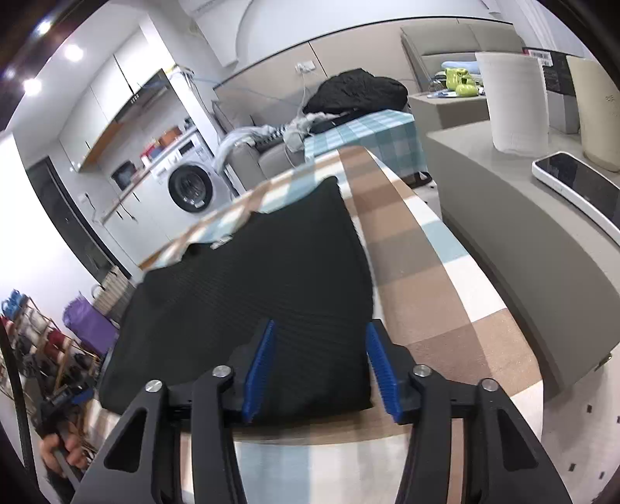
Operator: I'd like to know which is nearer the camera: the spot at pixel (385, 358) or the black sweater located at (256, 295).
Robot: Closer: the spot at pixel (385, 358)
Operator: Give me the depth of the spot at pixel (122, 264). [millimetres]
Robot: Somewhere near 2532 mm.
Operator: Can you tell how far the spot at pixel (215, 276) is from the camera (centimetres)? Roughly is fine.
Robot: Estimated at 34 cm.
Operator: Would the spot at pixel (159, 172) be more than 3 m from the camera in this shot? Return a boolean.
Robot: false
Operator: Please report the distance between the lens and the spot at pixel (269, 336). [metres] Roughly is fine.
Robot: I'd say 0.11 m.
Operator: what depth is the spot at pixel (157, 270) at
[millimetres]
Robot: Looks like 482 mm.
